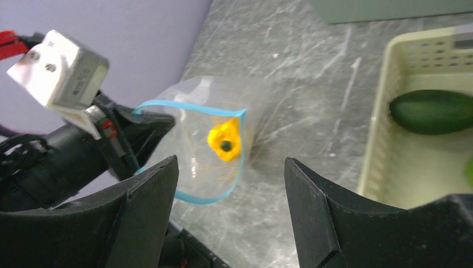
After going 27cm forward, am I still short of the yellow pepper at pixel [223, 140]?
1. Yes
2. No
2.
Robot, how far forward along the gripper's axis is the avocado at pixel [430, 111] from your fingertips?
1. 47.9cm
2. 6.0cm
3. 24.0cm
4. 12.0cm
4.
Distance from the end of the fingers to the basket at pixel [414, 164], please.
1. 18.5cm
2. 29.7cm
2.
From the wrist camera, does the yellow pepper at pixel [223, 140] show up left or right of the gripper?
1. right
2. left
2.
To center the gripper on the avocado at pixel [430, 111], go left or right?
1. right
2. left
1.
